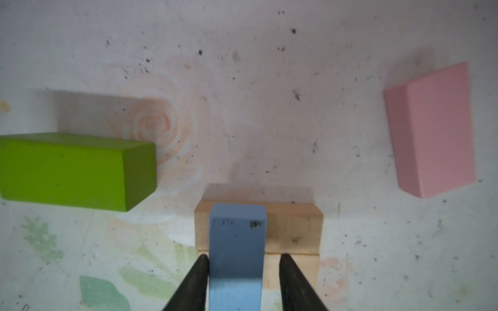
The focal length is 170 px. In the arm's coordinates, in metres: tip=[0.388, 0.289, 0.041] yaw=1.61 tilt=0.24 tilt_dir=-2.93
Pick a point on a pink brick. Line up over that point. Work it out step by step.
Pink brick: pixel (428, 104)
Where the gripper would land: (242, 264)
Offset right in the image ≈ 0.092 m
Offset up in the image ≈ 0.078 m
Image right, in the arm's axes = (cos(yaw), sin(yaw)) = (cos(1.61), sin(1.61)) = (-0.039, 0.999)
Image up, in the arm's axes = (-sin(yaw), cos(yaw)) = (-0.999, -0.039)
Move = offset right * image right + offset up * image up = 0.092 * (-0.039, 0.999) + 0.078 * (-0.999, -0.039) = (-0.082, 0.089) m
Goal = tip + move = (0.388, 0.289) + (-0.082, 0.089) = (0.306, 0.378) m
Length of the move = sqrt((-0.082)^2 + 0.089^2) = 0.121 m
Lined up before moving (within 0.02 m)? 0.121 >= 0.02, so no
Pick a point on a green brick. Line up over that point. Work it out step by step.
Green brick: pixel (61, 169)
Where the gripper would land: (242, 264)
Offset right in the image ≈ -0.082 m
Offset up in the image ≈ 0.050 m
Image right, in the arm's axes = (cos(yaw), sin(yaw)) = (cos(1.61), sin(1.61)) = (-0.039, 0.999)
Image up, in the arm's axes = (-sin(yaw), cos(yaw)) = (-0.999, -0.039)
Move = offset right * image right + offset up * image up = -0.082 * (-0.039, 0.999) + 0.050 * (-0.999, -0.039) = (-0.047, -0.084) m
Goal = tip + move = (0.388, 0.289) + (-0.047, -0.084) = (0.341, 0.205) m
Length of the move = sqrt((-0.047)^2 + (-0.084)^2) = 0.096 m
Lined up before moving (within 0.02 m)? 0.096 >= 0.02, so no
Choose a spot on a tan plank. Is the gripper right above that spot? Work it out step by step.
Tan plank: pixel (294, 225)
Where the gripper would land: (242, 264)
Offset right in the image ≈ 0.031 m
Offset up in the image ≈ 0.016 m
Image right, in the arm's axes = (cos(yaw), sin(yaw)) = (cos(1.61), sin(1.61)) = (-0.039, 0.999)
Image up, in the arm's axes = (-sin(yaw), cos(yaw)) = (-0.999, -0.039)
Move = offset right * image right + offset up * image up = 0.031 * (-0.039, 0.999) + 0.016 * (-0.999, -0.039) = (-0.017, 0.030) m
Goal = tip + move = (0.388, 0.289) + (-0.017, 0.030) = (0.371, 0.319) m
Length of the move = sqrt((-0.017)^2 + 0.030^2) = 0.034 m
Lined up (within 0.02 m)? 0.034 >= 0.02, so no
